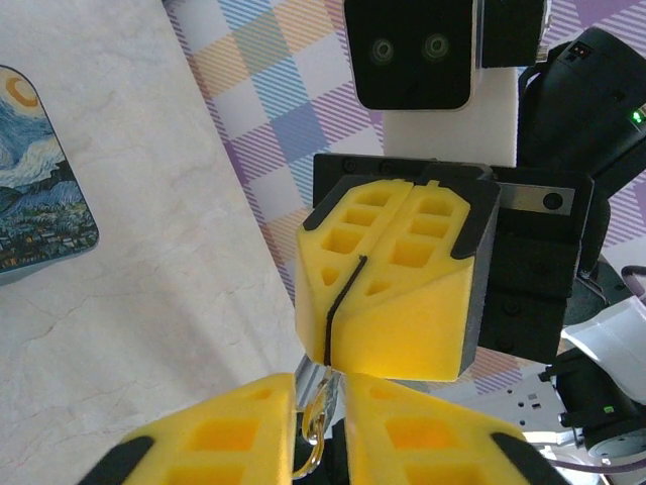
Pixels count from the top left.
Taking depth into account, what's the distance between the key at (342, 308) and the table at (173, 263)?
approximately 41.1 centimetres

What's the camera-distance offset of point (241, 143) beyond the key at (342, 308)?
approximately 68.4 centimetres

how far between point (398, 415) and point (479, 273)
approximately 4.8 centimetres

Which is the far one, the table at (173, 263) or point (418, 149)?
the table at (173, 263)

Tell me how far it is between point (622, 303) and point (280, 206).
approximately 59.8 centimetres

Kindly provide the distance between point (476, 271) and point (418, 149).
approximately 6.9 centimetres

